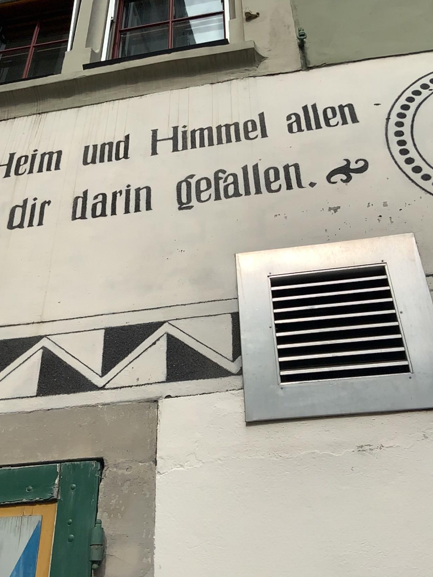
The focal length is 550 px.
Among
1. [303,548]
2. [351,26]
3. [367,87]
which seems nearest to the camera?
[303,548]

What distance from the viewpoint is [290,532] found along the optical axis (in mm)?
1345

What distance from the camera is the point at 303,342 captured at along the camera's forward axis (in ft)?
5.31

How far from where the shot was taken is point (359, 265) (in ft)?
5.60

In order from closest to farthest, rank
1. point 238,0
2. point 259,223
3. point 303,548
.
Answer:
point 303,548
point 259,223
point 238,0

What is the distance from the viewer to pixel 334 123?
2.01 m

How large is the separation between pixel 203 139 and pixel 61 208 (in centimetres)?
59

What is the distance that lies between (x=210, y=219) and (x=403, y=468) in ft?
3.23

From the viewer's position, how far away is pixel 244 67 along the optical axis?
2.27 metres

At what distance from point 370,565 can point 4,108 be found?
7.33 feet

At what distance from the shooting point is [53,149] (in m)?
2.22

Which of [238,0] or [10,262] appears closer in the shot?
[10,262]

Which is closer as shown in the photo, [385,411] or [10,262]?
[385,411]

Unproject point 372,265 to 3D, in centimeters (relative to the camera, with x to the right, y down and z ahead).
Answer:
(48, -7, 170)

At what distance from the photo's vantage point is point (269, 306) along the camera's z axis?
1690 millimetres

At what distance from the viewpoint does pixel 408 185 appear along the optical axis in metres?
1.80

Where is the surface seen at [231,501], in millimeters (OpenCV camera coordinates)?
(38, 544, 1408)

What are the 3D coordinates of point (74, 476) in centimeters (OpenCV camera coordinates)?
(-39, 52, 153)

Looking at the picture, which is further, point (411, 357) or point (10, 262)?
point (10, 262)

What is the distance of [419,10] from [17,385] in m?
2.11

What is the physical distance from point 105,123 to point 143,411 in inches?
49.4

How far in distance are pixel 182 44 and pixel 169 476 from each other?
223 centimetres

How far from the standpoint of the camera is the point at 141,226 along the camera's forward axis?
1921 millimetres
